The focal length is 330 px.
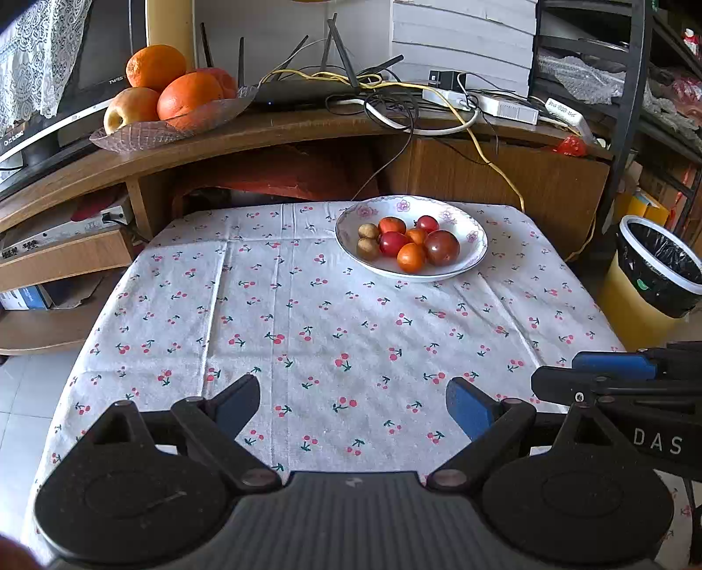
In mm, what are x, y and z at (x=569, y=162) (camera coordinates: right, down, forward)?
(393, -256, 456)

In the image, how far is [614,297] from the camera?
1.728 feet

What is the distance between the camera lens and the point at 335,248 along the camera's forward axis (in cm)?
39.9

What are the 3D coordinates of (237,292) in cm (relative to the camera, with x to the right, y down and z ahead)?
(-12.3, -1.2, 33.4)

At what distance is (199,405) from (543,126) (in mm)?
718

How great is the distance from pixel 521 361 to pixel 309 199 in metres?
0.358

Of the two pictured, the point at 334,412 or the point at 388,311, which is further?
the point at 388,311

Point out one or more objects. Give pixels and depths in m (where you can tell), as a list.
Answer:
- yellow bin (649,280)
- white flowered bowl (475,245): 0.369 m
- glass dish (145,131)
- cherry-print tablecloth (306,329): 0.303 m
- wooden TV stand (306,127): 0.360 m

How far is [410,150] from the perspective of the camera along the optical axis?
459 millimetres

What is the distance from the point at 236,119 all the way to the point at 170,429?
18.09 inches

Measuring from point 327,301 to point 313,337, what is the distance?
0.165 ft

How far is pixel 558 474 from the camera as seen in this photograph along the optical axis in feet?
0.168

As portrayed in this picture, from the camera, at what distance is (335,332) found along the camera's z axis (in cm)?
30.2

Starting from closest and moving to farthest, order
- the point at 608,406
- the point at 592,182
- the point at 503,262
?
the point at 608,406 → the point at 503,262 → the point at 592,182

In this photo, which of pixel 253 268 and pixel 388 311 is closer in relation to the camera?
pixel 388 311

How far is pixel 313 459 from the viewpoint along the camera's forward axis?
0.209 metres

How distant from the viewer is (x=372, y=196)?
1.817 feet

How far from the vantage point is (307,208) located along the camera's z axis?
0.453 metres
